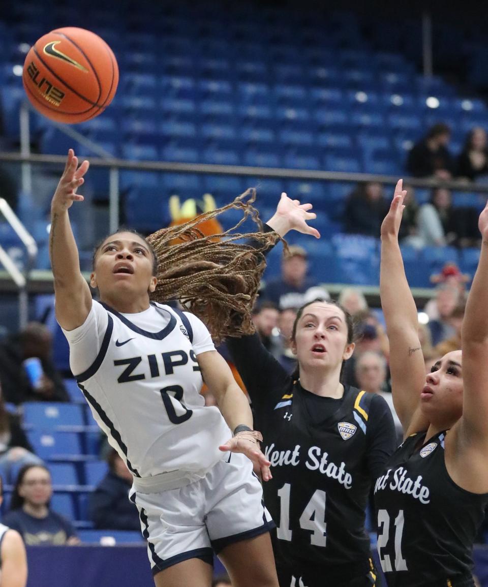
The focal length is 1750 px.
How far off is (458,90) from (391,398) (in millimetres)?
14432

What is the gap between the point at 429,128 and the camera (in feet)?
73.1

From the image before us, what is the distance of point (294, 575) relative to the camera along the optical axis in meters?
6.69

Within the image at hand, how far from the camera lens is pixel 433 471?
5.77 m

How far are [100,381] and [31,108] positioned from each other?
11043 mm

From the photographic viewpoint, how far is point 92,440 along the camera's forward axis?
40.7 ft

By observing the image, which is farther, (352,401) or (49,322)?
(49,322)

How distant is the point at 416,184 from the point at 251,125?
645cm

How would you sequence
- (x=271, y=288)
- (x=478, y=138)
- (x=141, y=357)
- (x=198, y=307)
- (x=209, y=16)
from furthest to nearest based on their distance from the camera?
(x=209, y=16), (x=478, y=138), (x=271, y=288), (x=198, y=307), (x=141, y=357)

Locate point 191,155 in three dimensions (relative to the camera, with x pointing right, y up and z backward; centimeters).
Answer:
(-58, 153, -1943)

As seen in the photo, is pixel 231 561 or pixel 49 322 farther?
pixel 49 322

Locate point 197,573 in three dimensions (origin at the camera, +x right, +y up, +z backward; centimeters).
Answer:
(-15, -92, -575)

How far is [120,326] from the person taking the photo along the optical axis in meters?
5.90

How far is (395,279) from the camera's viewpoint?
683 centimetres

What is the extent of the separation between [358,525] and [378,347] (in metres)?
6.12

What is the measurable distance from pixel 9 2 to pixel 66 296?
17.3 m

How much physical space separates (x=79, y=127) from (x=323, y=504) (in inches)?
489

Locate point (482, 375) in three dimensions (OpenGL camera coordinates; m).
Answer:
(0.74, -0.25, -5.45)

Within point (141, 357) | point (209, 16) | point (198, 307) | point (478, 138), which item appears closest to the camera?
point (141, 357)

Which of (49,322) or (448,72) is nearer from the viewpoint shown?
(49,322)

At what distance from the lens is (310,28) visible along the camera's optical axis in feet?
83.2

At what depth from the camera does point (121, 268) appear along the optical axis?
596cm

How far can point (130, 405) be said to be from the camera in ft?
19.1
